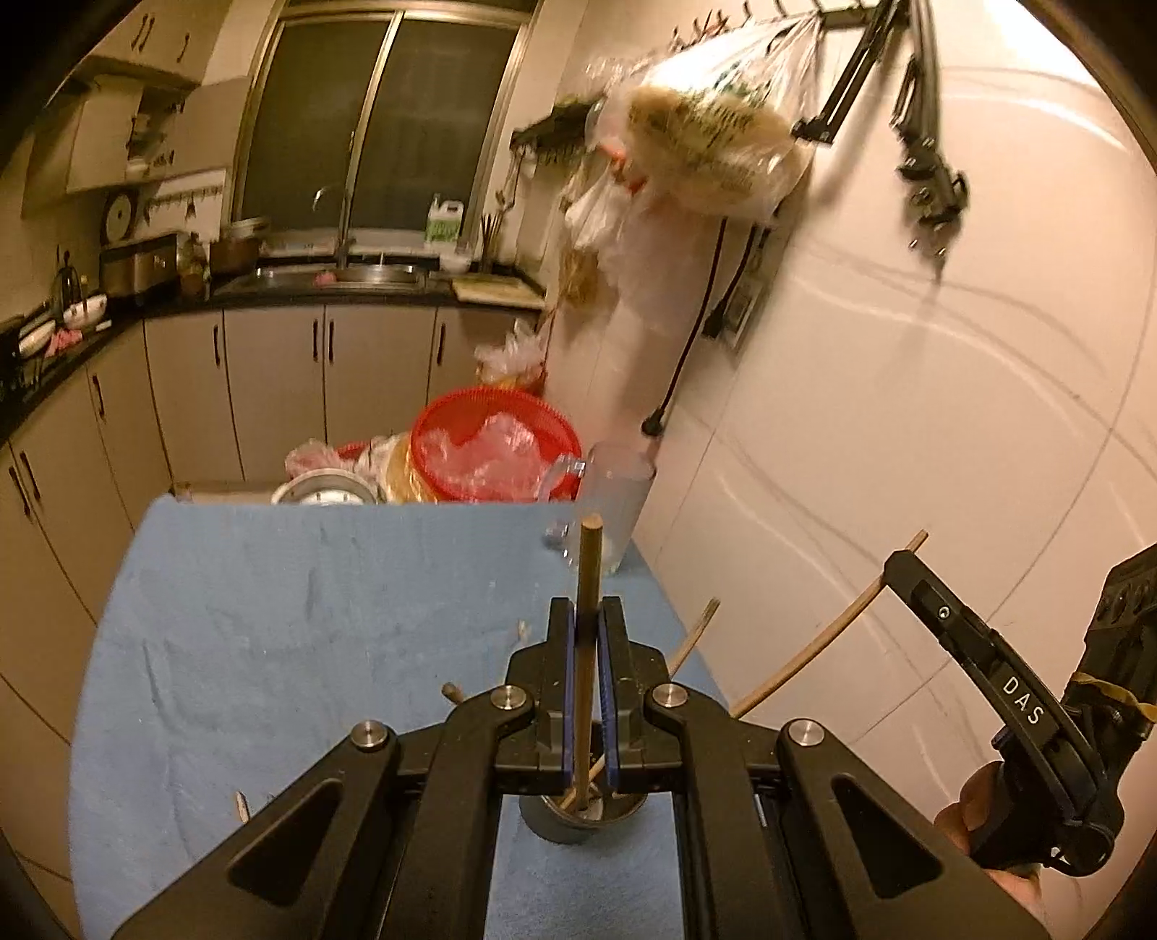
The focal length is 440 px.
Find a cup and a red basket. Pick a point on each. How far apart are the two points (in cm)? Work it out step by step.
Cup: at (616, 474), depth ≈ 47.4 cm
Red basket: at (460, 413), depth ≈ 90.9 cm
Gap in the image plane ≈ 32.8 cm
Depth gap = 90.9 - 47.4 = 43.5 cm
Distance = sqrt(gap in the image plane^2 + depth gap^2) = sqrt(32.8^2 + 43.5^2) = 54.5 cm
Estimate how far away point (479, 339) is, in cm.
135.3
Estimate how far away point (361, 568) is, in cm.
45.5
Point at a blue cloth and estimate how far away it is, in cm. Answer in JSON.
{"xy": [254, 631], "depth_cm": 34.3}
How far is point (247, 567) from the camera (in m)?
0.40
